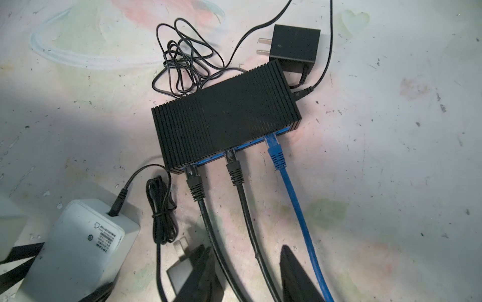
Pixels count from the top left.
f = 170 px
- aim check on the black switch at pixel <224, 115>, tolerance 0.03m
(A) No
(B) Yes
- (A)
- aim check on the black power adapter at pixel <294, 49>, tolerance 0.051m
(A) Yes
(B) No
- (B)
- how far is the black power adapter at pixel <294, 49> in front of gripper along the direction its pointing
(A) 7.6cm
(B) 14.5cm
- (B)
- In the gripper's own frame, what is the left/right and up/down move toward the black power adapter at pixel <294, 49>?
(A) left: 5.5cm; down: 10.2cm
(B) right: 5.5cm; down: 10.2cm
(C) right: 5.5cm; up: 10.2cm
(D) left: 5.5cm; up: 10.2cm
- (C)
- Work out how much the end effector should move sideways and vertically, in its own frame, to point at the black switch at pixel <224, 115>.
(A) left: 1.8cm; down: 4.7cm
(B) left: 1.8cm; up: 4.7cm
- (B)
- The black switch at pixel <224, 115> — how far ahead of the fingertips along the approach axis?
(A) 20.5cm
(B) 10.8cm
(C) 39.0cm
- (B)
